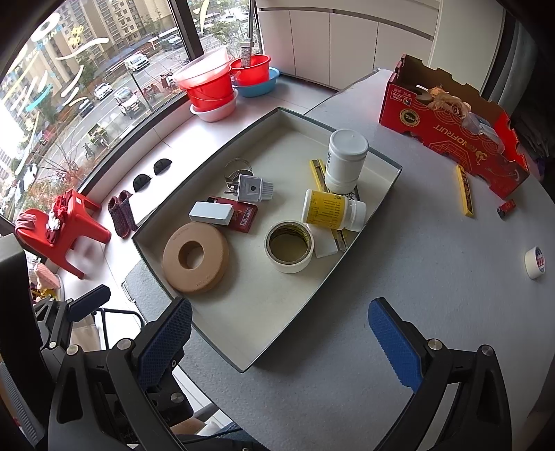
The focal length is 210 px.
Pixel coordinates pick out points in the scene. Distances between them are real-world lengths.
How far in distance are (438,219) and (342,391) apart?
242mm

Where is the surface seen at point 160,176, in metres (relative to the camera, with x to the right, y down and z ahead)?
(-0.512, -0.261, 0.787)

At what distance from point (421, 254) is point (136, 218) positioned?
89.9 cm

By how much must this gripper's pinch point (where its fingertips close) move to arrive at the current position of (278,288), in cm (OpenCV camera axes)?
(-0.3, 1.7, 8.7)

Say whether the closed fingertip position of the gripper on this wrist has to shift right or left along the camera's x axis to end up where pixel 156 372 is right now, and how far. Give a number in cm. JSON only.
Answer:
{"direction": "left", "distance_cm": 5.2}

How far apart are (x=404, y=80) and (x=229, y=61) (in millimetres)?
1026

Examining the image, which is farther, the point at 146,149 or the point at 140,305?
the point at 146,149

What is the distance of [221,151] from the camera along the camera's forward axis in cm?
26.5

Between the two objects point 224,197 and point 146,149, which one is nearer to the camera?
point 224,197

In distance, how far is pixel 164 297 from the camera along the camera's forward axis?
223 millimetres

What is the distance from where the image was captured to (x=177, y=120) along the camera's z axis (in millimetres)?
1198

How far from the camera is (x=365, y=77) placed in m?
0.387

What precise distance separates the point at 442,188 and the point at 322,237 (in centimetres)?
21.3

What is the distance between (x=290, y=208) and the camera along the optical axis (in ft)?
0.820

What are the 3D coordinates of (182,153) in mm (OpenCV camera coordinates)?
(-579, -496, 1103)

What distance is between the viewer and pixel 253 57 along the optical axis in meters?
1.113

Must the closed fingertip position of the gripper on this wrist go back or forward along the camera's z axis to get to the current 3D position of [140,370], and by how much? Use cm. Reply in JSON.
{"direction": "back", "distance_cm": 7.5}

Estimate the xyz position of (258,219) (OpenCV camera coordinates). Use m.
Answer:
(-0.025, -0.020, 0.247)

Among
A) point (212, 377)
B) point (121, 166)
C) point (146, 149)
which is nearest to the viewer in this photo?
point (212, 377)

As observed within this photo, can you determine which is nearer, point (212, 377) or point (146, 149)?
point (212, 377)

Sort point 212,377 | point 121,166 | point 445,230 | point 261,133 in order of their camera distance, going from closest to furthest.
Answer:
point 212,377 < point 445,230 < point 261,133 < point 121,166

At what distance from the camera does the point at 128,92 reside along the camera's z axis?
0.881m

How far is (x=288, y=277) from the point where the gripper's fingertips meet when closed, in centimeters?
9.1

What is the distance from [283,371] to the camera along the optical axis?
0.606ft

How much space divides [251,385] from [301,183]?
9.52 inches

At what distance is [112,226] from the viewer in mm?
962

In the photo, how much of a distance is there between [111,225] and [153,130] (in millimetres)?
668
